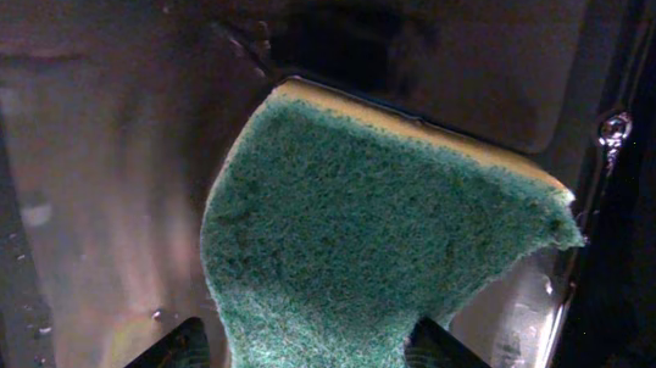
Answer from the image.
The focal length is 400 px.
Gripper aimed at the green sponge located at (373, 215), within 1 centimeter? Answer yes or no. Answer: no
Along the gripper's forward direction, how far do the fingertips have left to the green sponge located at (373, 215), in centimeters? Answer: About 0.7 centimeters.
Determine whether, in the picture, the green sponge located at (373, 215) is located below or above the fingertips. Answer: Above.
